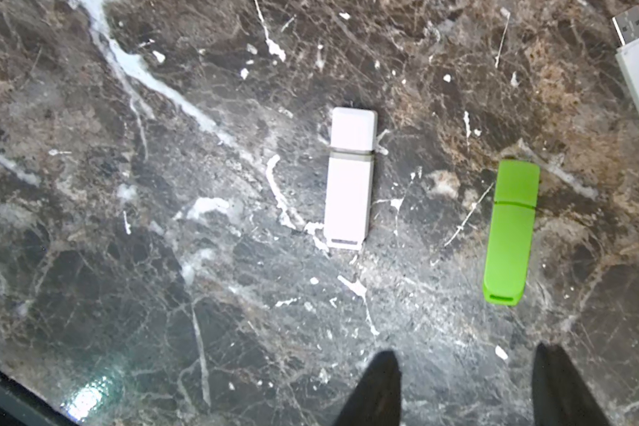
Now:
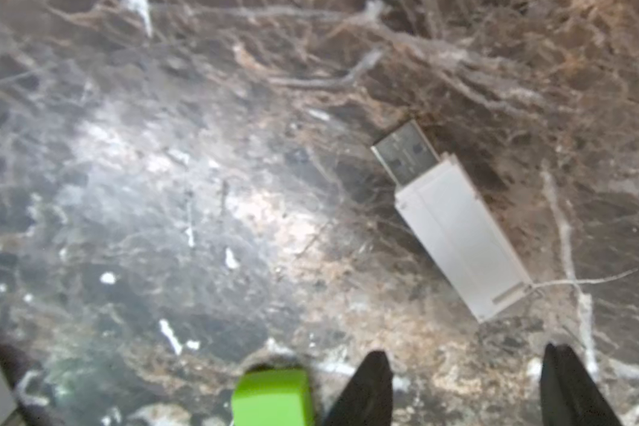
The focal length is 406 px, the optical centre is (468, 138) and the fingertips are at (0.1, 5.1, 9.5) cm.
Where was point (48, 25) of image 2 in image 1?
out of view
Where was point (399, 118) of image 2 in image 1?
[625, 9]
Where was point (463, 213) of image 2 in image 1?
out of view
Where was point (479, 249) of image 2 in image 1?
out of view
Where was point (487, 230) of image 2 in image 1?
out of view
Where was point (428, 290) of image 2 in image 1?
[621, 125]
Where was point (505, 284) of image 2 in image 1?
out of view
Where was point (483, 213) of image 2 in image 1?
out of view
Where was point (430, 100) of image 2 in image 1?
out of view
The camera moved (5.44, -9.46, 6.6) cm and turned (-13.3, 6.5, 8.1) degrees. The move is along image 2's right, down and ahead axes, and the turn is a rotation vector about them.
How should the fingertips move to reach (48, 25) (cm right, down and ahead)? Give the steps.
Match in image 1: out of view, so can't triangulate
Estimated depth ~ 8.4 cm
Right of the camera = (x - centre x) * depth / focal length = (48 - 468) * 8.4 / 406 = -8.7 cm
Down from the camera = (y - centre y) * depth / focal length = (25 - 138) * 8.4 / 406 = -2.3 cm
From the fingertips = (right, down, depth) - fingertips = (-8.7, -2.3, 8.4) - (0.1, 5.1, 9.5) = (-8.8, -7.4, -1.1) cm
If I closed now, would that point be between the fingertips? no
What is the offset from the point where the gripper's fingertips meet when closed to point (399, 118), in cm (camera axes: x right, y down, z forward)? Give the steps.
Match in image 1: (625, 9)
Lens distortion: small
Without the rotation = (625, 9) rotated by (13.3, -6.5, -8.1) degrees = (561, -118)
Disparity in y = -118 - 118 = -236 px
Pixels from centre = -118 - 138 = -256 px
Depth = (focal length * move down - pixels from centre * move ahead) / disparity = (406 * (-9.46) - (-256) * 6.6) / (-236) = (-3840.76 - (-1689.6)) / (-236) = -2151.16 / (-236) = 9.1 cm
Right of the camera = (x - centre x) * depth / focal length = (399 - 468) * 9.1 / 406 = -1.5 cm
Down from the camera = (y - centre y) * depth / focal length = (118 - 138) * 9.1 / 406 = -0.4 cm
From the fingertips = (right, down, depth) - fingertips = (-1.5, -0.4, 9.1) - (0.1, 5.1, 9.5) = (-1.6, -5.5, -0.4) cm
If I closed now, would that point be between the fingertips? no
